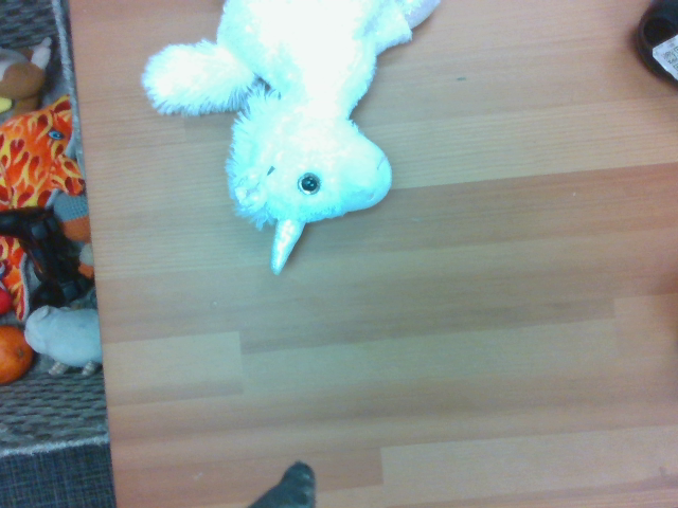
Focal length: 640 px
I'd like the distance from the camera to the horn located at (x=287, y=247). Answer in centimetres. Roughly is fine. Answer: ~41 cm
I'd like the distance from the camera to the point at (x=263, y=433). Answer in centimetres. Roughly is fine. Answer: ~43 cm
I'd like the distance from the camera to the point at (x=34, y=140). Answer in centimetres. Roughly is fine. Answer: ~87 cm
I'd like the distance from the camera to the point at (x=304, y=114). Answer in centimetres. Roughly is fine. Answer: ~38 cm
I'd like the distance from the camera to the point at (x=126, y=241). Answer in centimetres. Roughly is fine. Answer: ~43 cm
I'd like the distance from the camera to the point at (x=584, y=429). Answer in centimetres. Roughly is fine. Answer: ~43 cm
